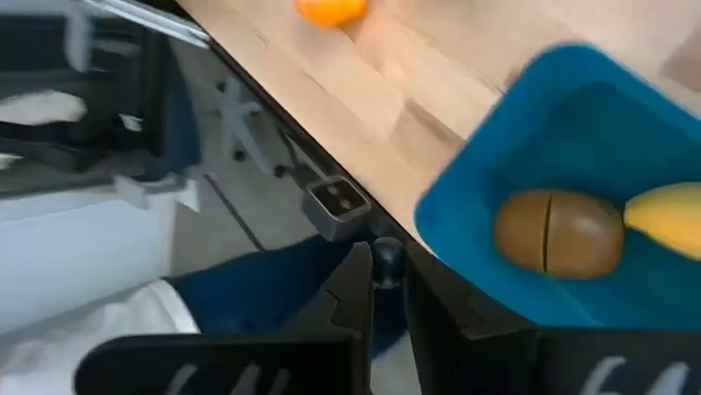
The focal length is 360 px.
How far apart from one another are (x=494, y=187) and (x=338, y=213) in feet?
0.400

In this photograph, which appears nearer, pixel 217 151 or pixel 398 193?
pixel 398 193

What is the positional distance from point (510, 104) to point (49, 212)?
3155 mm

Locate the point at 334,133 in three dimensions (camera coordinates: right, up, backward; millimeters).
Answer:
(-22, 61, -342)

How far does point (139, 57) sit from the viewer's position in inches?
22.90

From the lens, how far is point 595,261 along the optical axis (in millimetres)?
179

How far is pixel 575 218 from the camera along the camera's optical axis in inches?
7.03

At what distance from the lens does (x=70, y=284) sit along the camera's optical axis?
2777mm

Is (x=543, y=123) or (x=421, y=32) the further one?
(x=421, y=32)

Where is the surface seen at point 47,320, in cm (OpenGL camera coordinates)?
(-245.9, -98.0, -278.4)

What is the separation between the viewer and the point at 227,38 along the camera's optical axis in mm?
430

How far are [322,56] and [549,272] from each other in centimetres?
25.9

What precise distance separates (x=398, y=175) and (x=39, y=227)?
3080 millimetres

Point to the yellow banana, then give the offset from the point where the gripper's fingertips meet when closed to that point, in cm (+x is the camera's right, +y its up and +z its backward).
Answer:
[668,219], offset (13.4, 0.8, -5.4)

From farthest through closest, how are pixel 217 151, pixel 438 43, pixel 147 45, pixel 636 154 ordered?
1. pixel 217 151
2. pixel 147 45
3. pixel 438 43
4. pixel 636 154

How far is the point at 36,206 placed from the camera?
2.345 meters

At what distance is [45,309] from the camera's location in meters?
2.729

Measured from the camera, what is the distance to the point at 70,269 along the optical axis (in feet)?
8.904
